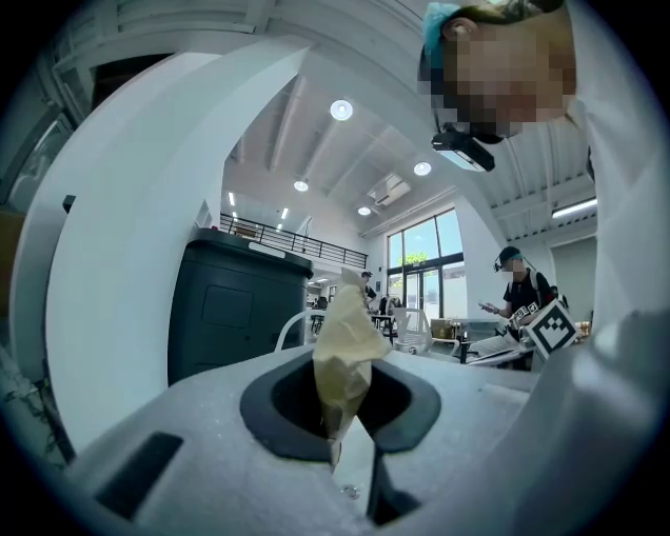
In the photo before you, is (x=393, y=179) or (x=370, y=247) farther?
(x=370, y=247)

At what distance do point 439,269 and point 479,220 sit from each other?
2006 millimetres

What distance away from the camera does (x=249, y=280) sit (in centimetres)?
50.2

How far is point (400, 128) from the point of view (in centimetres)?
106.1

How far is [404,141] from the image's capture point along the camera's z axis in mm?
3812

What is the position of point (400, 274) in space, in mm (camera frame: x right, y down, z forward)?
(2624, 259, 6069)

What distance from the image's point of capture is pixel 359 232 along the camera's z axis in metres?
7.20

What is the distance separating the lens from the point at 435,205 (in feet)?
16.02

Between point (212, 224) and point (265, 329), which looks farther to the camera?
point (212, 224)

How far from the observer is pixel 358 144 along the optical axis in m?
4.24

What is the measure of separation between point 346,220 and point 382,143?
11.376ft

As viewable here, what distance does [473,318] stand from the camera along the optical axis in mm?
3460

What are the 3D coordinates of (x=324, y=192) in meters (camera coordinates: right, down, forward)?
(-0.424, -3.211, 6.312)

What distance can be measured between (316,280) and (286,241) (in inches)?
75.62

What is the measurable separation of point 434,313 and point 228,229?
292.49 inches

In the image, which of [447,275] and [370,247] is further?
[370,247]

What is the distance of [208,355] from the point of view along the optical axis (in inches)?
15.25

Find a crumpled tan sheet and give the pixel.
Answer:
[343,342]
